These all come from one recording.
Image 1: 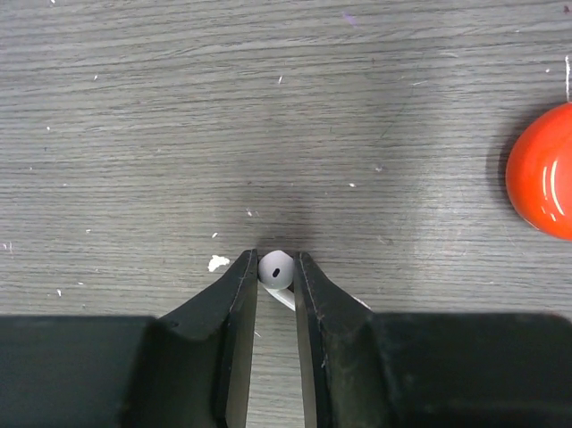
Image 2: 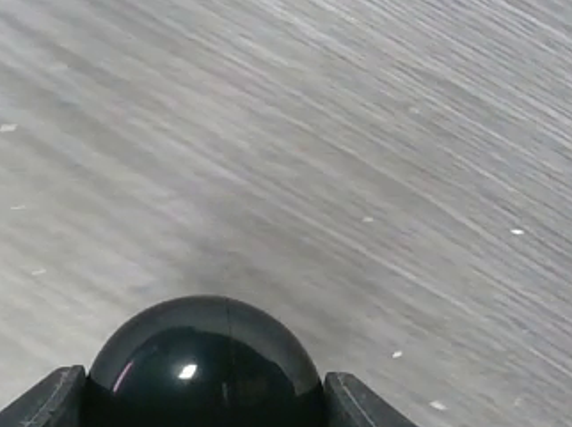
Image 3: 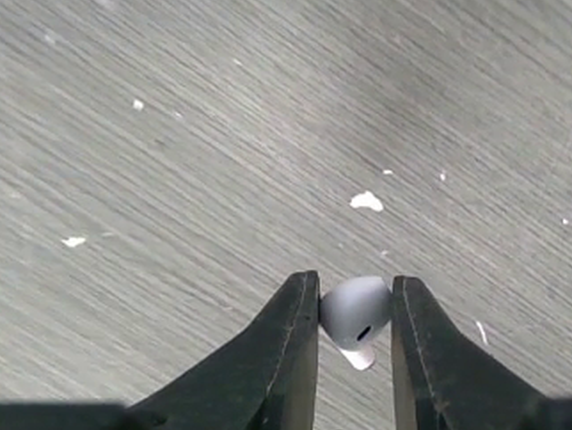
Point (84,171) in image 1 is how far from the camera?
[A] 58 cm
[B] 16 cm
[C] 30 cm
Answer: [B] 16 cm
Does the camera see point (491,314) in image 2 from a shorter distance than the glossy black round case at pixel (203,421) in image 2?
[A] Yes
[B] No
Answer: [B] No
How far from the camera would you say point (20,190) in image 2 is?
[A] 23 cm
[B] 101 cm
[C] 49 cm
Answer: [A] 23 cm
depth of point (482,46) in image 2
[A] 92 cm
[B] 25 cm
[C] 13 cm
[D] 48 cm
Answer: [B] 25 cm
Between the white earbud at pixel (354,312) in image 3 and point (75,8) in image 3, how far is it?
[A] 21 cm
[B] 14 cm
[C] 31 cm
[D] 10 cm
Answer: [B] 14 cm
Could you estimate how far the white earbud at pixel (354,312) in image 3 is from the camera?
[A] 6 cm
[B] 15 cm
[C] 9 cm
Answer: [B] 15 cm
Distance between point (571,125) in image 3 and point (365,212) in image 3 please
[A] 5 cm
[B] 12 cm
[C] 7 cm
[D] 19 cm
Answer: [C] 7 cm
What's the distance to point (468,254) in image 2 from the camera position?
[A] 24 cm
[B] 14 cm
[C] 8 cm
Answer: [A] 24 cm
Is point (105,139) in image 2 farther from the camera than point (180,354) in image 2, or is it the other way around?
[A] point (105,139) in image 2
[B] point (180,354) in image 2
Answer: [A] point (105,139) in image 2
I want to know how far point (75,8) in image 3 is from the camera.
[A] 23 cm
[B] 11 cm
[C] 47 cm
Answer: [A] 23 cm
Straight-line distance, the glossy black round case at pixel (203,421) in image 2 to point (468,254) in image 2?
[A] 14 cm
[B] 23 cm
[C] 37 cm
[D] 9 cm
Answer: [A] 14 cm
